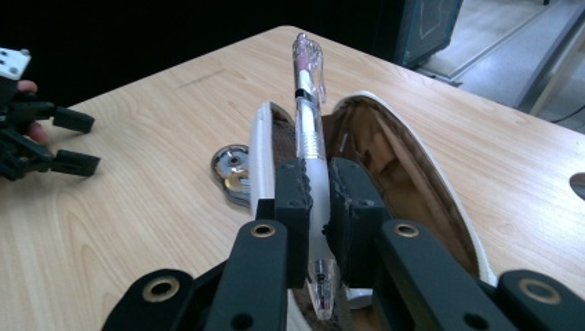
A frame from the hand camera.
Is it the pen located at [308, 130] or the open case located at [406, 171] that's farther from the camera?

open case

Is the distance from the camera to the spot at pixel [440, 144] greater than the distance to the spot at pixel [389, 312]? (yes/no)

Yes.

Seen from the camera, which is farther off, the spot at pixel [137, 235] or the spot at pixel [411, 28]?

spot at pixel [411, 28]

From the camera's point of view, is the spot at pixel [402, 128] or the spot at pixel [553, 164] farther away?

spot at pixel [553, 164]

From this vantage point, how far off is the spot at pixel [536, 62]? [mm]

1693

